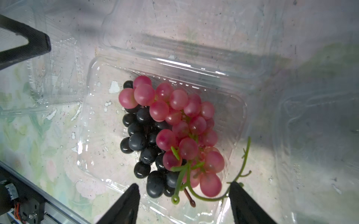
- In the wrist cam view, is the red grapes seen at (174, 124) up or down from where the gripper points, and by how much (millimeters)?
- 24 millimeters up
- I want to know the distance between the gripper fingertips and the green stem seen at (245, 153). Report lengths in millimeters.
- 96 millimeters
- How far must the jaws travel forward to reach the level of the red grapes seen at (174, 124) (millimeters)?
- 45 millimeters
